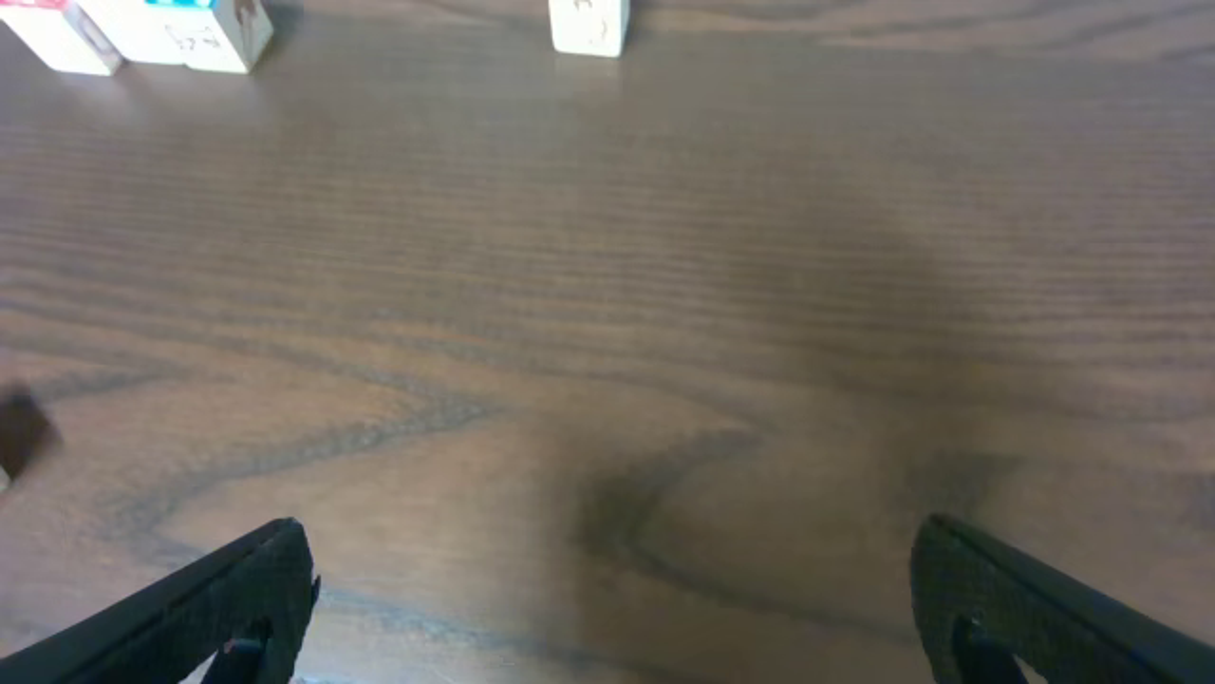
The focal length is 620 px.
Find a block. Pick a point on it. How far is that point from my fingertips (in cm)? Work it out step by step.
Where the fingertips would meet: pixel (600, 565), depth: about 9.5 cm
Block: pixel (583, 40), depth: about 26.0 cm
Forward = object depth - fingertip depth = 26.0 - 9.5 = 16.5 cm
Right of the fingertips: about -0.8 cm
Down from the fingertips: about -16.1 cm
Straight-line distance = sqrt(forward^2 + right^2 + down^2) = sqrt(16.5^2 + (-0.8)^2 + (-16.1)^2) = 23.1 cm
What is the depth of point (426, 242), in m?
0.22
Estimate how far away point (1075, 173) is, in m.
0.23
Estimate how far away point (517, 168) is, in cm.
23.7
